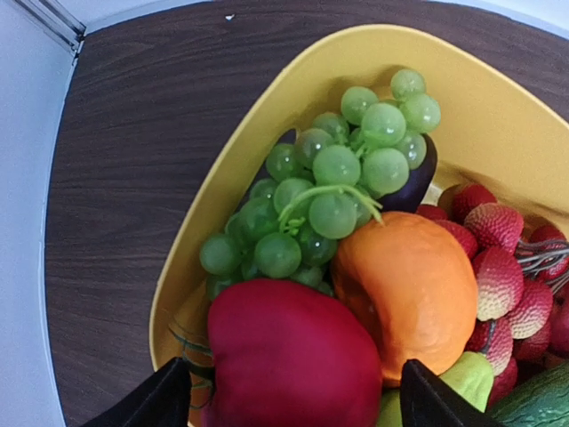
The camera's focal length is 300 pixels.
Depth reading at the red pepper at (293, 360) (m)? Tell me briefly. Roughly 0.078 metres from the viewpoint.
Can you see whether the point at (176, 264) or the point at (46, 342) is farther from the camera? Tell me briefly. The point at (46, 342), I'd say.
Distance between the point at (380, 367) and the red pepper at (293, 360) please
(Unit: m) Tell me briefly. They're about 0.039 metres apart.
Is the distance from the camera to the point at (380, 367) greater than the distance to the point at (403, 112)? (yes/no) No.
